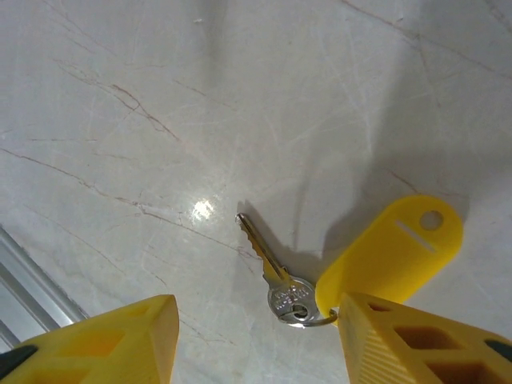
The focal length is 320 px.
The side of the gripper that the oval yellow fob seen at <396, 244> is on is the right.
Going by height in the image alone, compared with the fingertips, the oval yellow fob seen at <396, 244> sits higher.
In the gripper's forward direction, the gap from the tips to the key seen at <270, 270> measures 0.015 metres.
